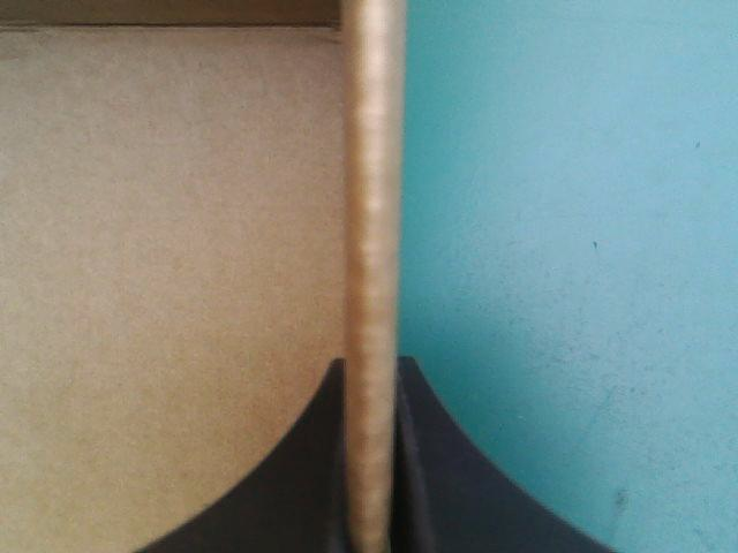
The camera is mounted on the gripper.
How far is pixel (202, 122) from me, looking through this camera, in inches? 6.2 inches
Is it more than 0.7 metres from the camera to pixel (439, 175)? no
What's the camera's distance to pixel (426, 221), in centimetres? 39.5 centimetres
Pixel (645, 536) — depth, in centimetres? 30.7 centimetres
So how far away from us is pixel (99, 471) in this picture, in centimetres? 16.7 centimetres
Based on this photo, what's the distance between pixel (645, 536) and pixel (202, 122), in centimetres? 30.9 centimetres
